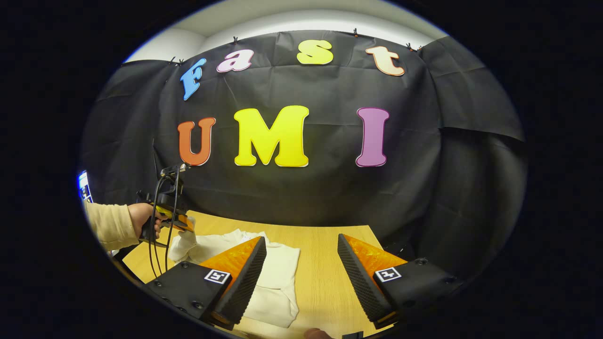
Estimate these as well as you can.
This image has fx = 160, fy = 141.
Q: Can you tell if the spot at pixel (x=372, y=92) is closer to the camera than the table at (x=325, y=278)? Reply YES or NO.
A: NO.
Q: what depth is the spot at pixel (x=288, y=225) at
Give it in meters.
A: 0.783 m.
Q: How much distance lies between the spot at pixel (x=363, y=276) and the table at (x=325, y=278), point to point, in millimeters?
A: 481 mm.
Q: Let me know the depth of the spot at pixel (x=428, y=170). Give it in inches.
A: 24.6 in.
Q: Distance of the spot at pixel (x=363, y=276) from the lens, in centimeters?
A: 7.0 cm.
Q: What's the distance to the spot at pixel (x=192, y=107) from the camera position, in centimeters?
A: 63.9 cm.
